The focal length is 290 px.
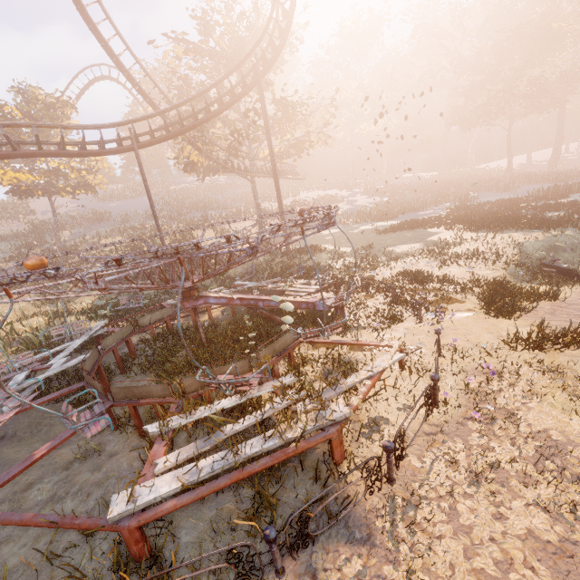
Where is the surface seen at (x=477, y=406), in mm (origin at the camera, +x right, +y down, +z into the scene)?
(3564, 2218, 5523)

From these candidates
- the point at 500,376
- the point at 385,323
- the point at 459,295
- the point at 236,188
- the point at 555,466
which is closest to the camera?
the point at 555,466

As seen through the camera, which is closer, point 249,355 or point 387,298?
point 249,355

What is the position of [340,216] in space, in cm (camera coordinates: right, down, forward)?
(592, -870, 3416)

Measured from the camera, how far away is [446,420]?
5.42m

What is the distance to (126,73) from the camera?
19906mm

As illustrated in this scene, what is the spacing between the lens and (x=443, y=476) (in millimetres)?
4398

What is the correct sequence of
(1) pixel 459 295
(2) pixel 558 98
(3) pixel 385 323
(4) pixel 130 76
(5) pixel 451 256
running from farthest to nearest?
(2) pixel 558 98 > (4) pixel 130 76 > (5) pixel 451 256 > (1) pixel 459 295 > (3) pixel 385 323

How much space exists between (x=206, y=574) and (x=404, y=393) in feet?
14.9

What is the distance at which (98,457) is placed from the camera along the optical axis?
6609mm

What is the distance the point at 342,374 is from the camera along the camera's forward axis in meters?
7.41

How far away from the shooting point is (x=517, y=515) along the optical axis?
3.78m

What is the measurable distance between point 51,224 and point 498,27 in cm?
7073

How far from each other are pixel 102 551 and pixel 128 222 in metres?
46.0

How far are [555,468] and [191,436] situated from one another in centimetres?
630

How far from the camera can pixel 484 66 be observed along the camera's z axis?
43938 mm

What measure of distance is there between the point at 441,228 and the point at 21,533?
23861 millimetres

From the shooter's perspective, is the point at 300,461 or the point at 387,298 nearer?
the point at 300,461

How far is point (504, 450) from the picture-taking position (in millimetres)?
4613

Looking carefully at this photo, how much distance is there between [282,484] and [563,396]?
18.1ft

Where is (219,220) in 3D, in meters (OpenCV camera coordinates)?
(-9.49, -9.37, 39.19)

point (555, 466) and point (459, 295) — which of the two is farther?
point (459, 295)

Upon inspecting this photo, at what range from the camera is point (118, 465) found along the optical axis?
5.80 metres
